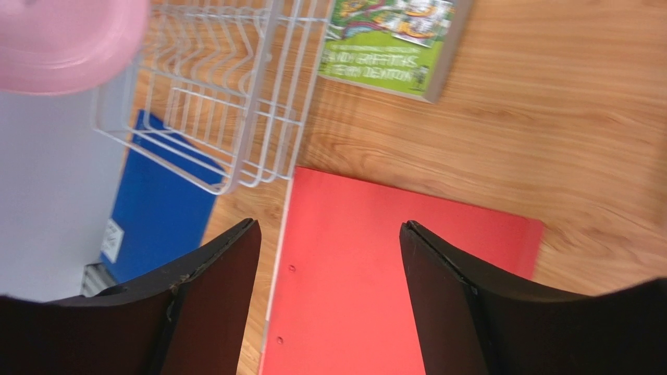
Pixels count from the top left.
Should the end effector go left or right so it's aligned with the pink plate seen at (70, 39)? Left
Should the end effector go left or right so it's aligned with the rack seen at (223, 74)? Left
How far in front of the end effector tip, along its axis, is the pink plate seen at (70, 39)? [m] About 0.207 m
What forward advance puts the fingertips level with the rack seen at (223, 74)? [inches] About 13.6 in
